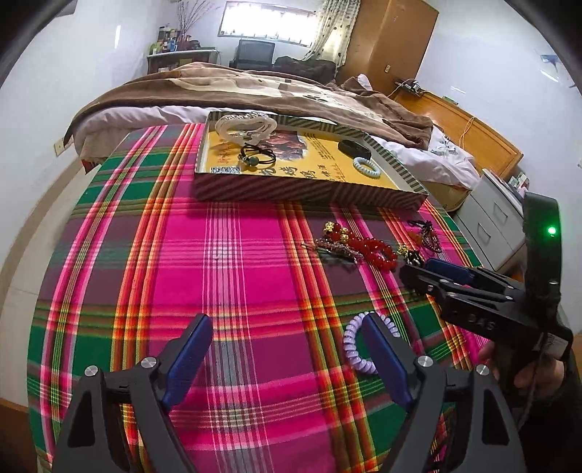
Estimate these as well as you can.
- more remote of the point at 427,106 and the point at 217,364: the point at 427,106
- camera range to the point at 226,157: 11.0 inches
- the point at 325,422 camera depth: 4.5 inches
